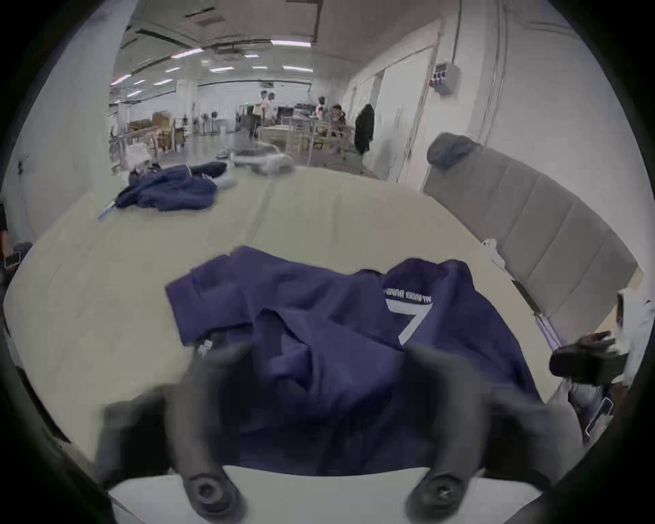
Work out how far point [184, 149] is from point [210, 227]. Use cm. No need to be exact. 544 centimeters
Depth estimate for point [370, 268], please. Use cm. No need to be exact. 36 centimeters
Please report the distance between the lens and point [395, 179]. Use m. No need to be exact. 2.57 meters
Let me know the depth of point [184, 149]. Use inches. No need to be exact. 138 inches
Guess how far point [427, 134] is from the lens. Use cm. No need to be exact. 179 centimeters
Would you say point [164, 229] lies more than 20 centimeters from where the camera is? Yes
